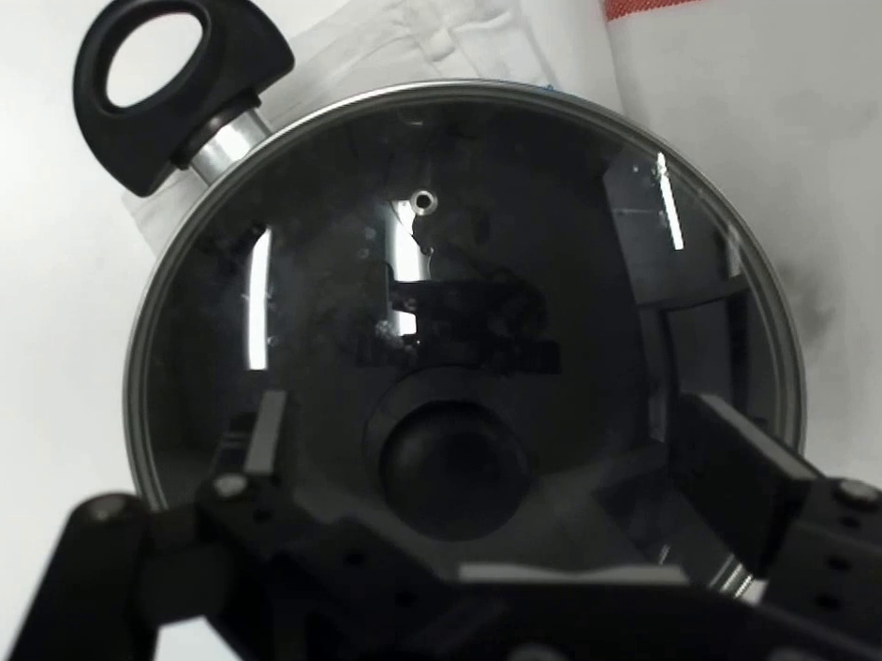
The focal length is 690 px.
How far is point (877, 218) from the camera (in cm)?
32.1
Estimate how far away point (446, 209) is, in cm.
23.2
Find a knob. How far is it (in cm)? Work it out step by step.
Location: (456, 468)
Edge pixels: (401, 516), (506, 432)
Apparent size = √((506 − 401)² + (516 − 432)²) = 134 px
Actual size ≈ 4.1 cm
Depth = focal length × actual size ÷ apparent size = 690 × 4.1 ÷ 134 = 21.1 cm
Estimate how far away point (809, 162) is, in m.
0.320
